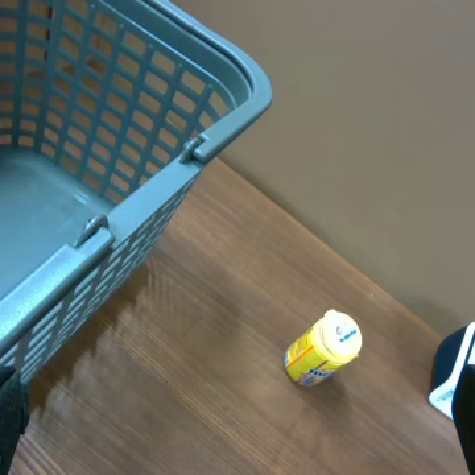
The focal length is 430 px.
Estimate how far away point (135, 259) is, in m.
0.422
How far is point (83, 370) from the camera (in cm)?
43.4
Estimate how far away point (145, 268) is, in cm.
54.4
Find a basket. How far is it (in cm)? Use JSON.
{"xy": [31, 118], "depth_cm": 50.7}
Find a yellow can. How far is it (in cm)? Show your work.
Location: (326, 347)
Edges: (307, 332), (339, 367)
Size in pixels = sqrt((339 - 307)^2 + (367 - 332)^2) = 47 px
True size ≈ 5.2 cm
Distance = focal length * true size / size in pixels = 430 * 5.2 / 47 = 47.6 cm
